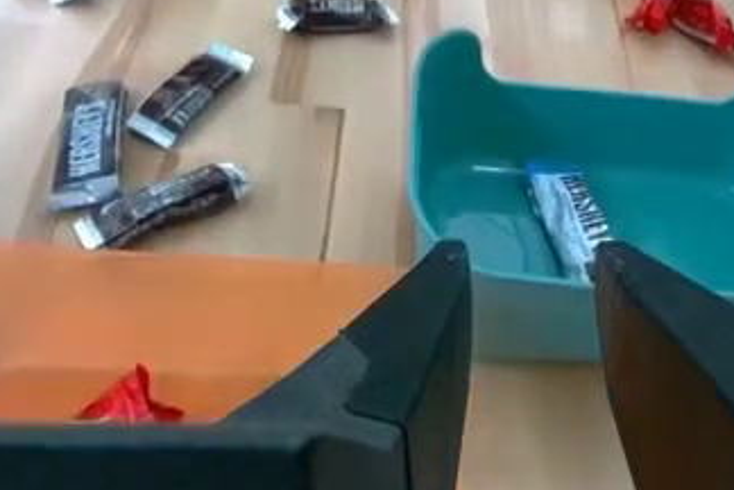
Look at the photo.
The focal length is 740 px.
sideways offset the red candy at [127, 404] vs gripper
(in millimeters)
left 127 mm

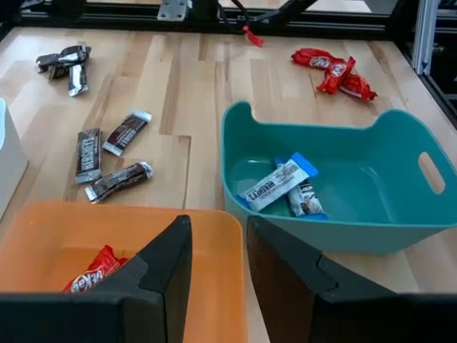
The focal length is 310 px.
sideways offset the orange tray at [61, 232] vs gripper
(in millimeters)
left 132 mm

